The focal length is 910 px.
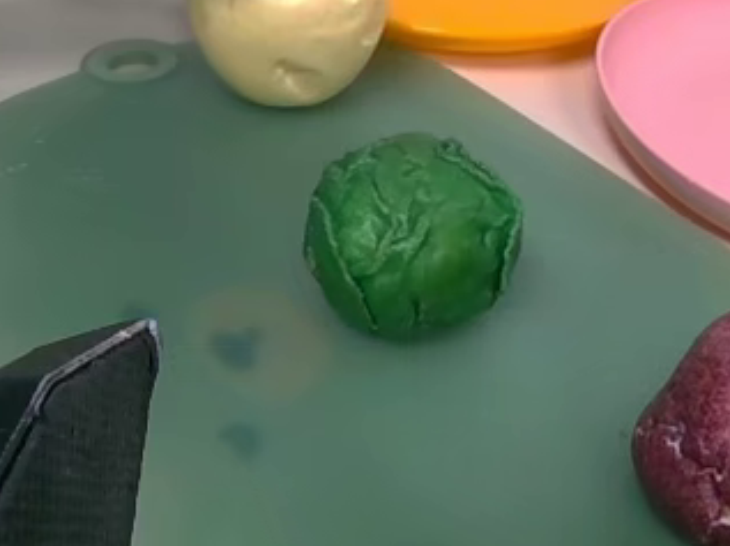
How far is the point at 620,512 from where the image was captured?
8.66 inches

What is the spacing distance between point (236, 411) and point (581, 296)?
111 mm

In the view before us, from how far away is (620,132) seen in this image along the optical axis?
32.6 cm

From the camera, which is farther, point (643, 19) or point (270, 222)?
point (643, 19)

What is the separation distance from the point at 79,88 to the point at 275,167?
0.09m

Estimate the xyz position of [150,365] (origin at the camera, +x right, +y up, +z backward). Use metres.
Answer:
(-0.023, -0.010, -0.098)

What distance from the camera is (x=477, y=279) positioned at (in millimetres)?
243

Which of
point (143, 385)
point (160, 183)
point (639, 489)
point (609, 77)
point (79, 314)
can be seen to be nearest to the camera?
point (143, 385)

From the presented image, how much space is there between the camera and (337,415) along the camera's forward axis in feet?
0.79

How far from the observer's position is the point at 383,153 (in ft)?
0.80

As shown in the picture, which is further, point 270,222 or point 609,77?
point 609,77

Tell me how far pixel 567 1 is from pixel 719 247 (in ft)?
0.58

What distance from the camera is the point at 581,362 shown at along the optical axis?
257 mm

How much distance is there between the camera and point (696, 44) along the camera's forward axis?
39.7cm

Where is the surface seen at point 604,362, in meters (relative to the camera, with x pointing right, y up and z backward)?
(0.068, -0.026, -0.257)

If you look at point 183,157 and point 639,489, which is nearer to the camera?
point 639,489

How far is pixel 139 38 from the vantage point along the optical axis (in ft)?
1.25

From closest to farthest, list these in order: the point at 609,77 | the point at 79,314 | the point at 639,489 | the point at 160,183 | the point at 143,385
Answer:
the point at 143,385 < the point at 639,489 < the point at 79,314 < the point at 160,183 < the point at 609,77

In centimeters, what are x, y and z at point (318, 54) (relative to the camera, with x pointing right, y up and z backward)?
(-1.5, 7.5, -31.5)

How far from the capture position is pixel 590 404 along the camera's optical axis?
24.6cm

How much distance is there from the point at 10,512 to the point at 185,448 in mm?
168

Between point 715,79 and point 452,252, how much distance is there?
0.21 metres

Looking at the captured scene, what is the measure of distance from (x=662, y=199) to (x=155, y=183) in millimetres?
175
